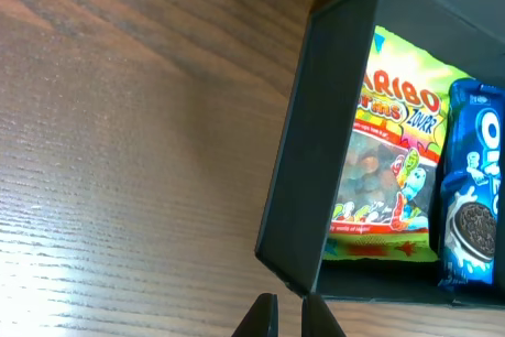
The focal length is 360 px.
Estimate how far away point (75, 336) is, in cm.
22.0
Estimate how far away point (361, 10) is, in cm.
20.4
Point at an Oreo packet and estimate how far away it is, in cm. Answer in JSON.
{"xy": [472, 161], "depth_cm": 29.1}
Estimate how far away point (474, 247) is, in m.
0.279
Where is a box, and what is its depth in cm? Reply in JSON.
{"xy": [489, 29], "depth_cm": 22.5}
